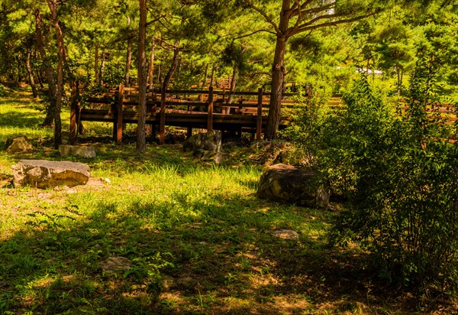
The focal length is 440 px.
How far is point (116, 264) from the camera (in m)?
5.23
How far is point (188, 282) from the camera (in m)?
4.92
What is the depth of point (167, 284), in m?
4.83
